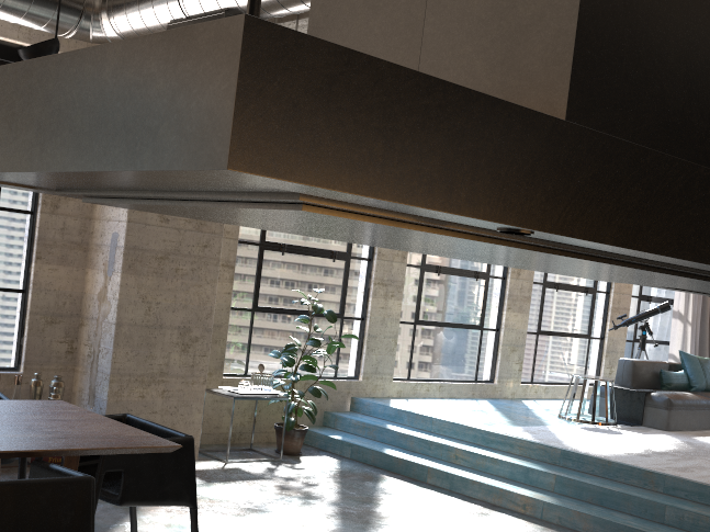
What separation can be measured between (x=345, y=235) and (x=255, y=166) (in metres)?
0.47

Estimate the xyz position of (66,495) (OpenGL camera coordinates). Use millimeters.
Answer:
(-1144, -909, -3790)

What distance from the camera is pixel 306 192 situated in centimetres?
66

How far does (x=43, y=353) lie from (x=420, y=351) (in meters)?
4.49

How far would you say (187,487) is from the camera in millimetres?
5054

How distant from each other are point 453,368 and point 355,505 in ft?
14.1

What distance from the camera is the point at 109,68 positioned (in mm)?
682

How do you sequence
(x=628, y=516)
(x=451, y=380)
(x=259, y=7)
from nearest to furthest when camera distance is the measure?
1. (x=259, y=7)
2. (x=628, y=516)
3. (x=451, y=380)

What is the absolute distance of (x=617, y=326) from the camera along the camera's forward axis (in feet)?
41.7

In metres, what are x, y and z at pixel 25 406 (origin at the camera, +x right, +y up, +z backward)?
(-1.80, -0.77, -5.25)

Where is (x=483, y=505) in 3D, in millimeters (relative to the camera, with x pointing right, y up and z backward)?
(1019, -1899, -7680)

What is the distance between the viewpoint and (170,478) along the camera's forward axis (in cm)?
498

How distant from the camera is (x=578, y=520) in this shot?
281 inches

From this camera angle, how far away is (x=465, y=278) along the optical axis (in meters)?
11.3

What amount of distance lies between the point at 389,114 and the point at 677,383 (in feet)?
36.7

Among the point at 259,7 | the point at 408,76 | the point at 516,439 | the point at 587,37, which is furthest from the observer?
the point at 516,439

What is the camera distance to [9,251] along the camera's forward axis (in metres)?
7.55

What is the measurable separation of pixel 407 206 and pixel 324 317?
30.0 ft

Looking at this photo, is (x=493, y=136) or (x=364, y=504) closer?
(x=493, y=136)

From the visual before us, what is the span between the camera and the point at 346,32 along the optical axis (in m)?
1.15

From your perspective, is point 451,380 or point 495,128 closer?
point 495,128

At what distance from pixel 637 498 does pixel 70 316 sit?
464cm

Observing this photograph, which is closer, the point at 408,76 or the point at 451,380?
the point at 408,76
